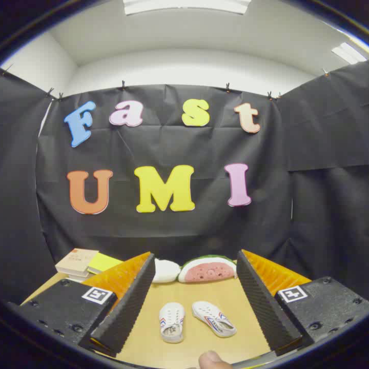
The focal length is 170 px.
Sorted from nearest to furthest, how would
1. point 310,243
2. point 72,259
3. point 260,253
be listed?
point 72,259 → point 310,243 → point 260,253

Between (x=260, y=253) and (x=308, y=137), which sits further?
(x=260, y=253)

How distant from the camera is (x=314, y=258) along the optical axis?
2.231ft

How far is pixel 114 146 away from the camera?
949mm

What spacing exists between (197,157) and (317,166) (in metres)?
0.759

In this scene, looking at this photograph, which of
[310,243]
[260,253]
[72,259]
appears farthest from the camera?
[260,253]

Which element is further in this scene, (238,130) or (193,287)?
(238,130)

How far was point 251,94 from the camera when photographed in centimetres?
104.3

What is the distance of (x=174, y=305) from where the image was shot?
44.8 centimetres

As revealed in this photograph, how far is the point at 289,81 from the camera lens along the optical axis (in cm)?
99.7

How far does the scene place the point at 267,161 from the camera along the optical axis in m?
1.020

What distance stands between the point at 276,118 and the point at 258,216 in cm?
86.8

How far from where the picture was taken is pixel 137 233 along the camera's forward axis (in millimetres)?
917

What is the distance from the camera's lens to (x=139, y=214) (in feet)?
3.063

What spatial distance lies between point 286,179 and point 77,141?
57.84 inches

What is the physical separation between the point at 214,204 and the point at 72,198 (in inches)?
36.23

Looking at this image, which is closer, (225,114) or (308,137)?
(308,137)

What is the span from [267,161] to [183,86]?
2.877 ft

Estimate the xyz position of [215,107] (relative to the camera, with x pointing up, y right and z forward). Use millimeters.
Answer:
(621, 208, 1032)

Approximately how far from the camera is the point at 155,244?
0.923m

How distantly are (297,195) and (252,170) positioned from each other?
0.386m

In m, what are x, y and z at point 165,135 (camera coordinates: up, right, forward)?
(0.350, -0.123, 0.988)

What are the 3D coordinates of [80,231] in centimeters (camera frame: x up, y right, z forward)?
(-33.5, -67.6, 86.3)
